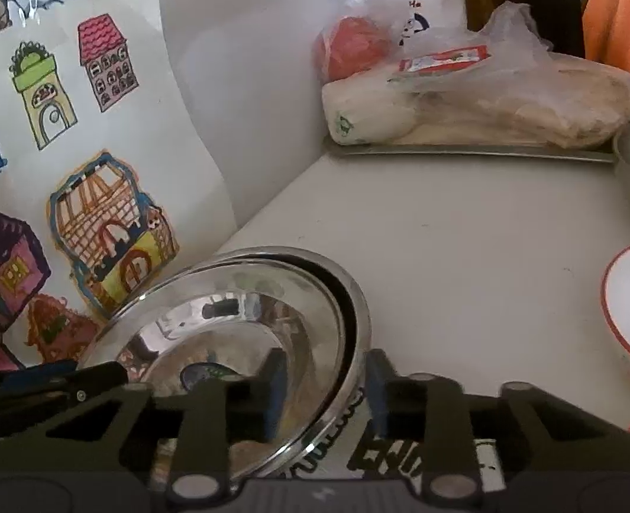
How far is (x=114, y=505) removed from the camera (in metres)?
0.049

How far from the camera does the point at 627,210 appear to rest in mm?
240

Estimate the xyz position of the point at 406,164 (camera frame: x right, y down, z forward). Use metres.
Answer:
(0.079, -0.079, 0.367)

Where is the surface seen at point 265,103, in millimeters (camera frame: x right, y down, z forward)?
(-44, -135, 372)

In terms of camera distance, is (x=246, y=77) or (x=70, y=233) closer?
(x=70, y=233)

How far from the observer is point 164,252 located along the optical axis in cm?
30.3

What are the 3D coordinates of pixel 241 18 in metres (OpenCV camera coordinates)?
(-0.064, -0.203, 0.331)

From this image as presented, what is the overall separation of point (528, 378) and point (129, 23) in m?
0.320

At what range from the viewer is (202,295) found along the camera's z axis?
9.50 inches

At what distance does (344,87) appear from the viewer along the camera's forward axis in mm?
373

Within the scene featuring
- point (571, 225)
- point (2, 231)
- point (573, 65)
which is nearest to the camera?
point (2, 231)

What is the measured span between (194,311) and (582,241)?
0.236m

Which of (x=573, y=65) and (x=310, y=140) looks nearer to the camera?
(x=573, y=65)

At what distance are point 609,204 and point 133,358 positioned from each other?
0.317 metres

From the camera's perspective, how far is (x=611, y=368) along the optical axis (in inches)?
6.60

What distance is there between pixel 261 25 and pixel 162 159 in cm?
15.8

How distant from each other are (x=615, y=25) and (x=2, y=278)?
0.810 m

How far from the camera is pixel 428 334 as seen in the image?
223 mm

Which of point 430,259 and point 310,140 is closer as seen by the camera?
point 430,259

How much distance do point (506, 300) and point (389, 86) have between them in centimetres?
21.5

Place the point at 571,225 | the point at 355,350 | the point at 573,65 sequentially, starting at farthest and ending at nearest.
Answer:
the point at 573,65 > the point at 571,225 > the point at 355,350

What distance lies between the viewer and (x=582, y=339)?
0.187 meters

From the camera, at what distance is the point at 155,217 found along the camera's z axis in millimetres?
295
